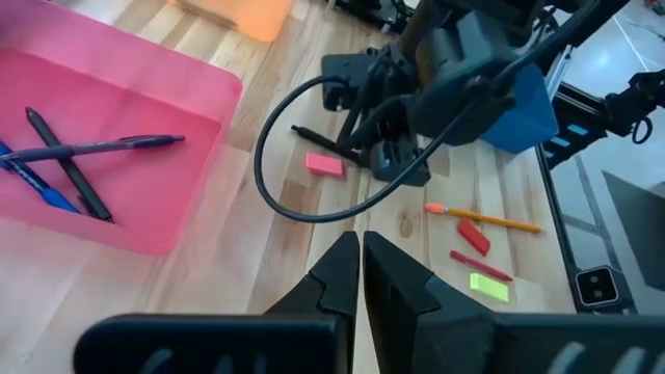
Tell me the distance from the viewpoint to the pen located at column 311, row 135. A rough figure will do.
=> 419 millimetres
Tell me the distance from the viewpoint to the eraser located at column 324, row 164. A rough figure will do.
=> 405 millimetres
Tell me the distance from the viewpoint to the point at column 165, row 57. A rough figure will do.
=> 334 millimetres
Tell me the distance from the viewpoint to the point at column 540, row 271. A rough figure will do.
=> 447 millimetres
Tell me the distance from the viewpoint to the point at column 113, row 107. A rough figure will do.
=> 349 millimetres
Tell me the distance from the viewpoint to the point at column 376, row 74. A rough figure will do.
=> 301 millimetres
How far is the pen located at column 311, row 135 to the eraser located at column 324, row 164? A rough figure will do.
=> 43 millimetres
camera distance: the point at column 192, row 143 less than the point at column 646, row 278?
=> Yes
